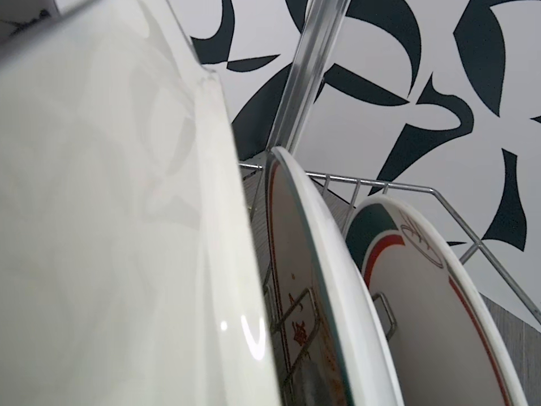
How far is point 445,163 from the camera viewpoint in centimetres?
46.9

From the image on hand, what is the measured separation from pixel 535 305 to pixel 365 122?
0.290m

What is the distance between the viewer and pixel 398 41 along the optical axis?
1.457 ft

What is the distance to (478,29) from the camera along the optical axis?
15.65 inches

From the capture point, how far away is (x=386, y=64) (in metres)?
0.462

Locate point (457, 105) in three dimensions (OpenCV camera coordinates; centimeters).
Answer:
(21.9, -10.9, 43.7)

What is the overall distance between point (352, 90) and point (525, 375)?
0.340 m

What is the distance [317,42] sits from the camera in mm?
471

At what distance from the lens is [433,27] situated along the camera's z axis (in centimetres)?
42.0

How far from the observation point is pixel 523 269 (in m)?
0.466

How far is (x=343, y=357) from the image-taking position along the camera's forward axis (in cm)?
7.6

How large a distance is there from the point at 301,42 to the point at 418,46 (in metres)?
0.145

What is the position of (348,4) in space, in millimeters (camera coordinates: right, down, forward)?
(98, -236, 458)

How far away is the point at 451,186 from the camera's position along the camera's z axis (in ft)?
1.558

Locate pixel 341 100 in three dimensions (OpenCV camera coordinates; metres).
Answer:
(0.097, -0.134, 0.512)
